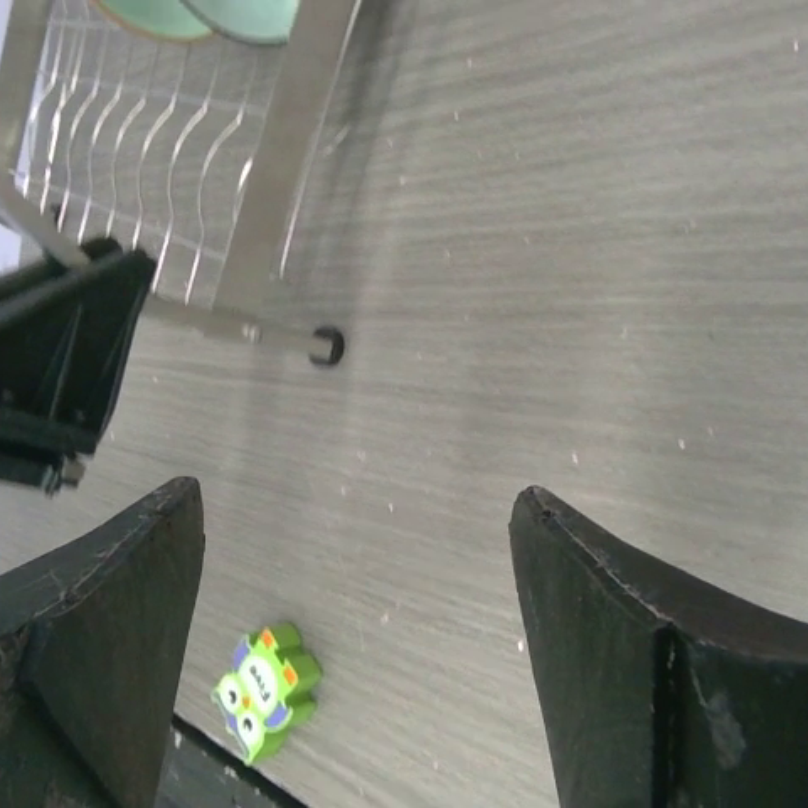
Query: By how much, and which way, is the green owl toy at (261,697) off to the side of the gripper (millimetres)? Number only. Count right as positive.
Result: -56
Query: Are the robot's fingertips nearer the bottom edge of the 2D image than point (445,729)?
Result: no
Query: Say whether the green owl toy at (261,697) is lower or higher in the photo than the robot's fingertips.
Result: lower
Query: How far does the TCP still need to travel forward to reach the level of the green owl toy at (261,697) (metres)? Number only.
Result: 0.055
